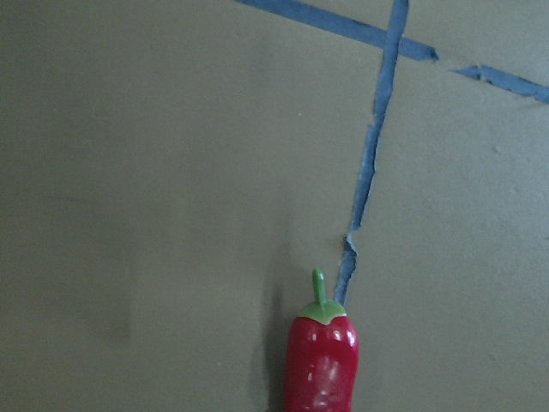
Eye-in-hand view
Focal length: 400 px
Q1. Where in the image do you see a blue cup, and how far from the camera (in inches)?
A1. The camera can't see the blue cup from here.

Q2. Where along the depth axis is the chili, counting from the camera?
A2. 6.8 inches

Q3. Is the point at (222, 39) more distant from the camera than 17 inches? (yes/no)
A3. no

